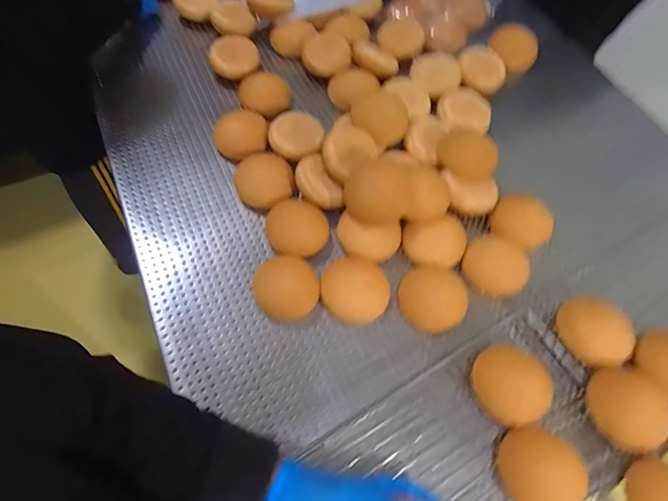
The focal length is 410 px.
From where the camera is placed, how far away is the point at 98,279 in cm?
158.6

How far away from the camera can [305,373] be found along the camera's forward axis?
0.59m

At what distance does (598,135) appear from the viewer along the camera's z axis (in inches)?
45.49

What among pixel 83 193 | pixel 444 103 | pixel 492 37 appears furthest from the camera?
pixel 83 193

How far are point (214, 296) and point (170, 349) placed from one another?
0.10 meters

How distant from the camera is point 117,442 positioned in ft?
1.12

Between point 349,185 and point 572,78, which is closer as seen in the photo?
point 349,185

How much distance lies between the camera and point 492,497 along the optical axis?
53.7 centimetres

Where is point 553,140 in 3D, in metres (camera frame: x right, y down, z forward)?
(0.600, -0.303, 1.192)

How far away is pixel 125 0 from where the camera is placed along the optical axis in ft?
2.74

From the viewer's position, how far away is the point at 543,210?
73.9 centimetres

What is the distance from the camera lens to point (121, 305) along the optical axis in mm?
1608

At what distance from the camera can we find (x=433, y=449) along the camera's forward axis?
55.7 cm

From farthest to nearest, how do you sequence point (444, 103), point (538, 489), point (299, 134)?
1. point (444, 103)
2. point (299, 134)
3. point (538, 489)

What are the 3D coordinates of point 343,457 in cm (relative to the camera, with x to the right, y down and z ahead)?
(1.1, 26.4, 52.7)

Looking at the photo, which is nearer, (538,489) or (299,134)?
(538,489)

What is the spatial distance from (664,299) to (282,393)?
0.64m

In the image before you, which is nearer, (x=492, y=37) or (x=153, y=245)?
(x=153, y=245)

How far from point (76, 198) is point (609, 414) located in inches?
55.73

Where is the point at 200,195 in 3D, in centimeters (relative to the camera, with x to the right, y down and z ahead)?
(-23.6, -9.7, 70.7)

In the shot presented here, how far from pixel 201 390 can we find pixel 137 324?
1.24 metres

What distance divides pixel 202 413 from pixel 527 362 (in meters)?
0.43

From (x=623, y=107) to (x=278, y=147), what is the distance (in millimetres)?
940
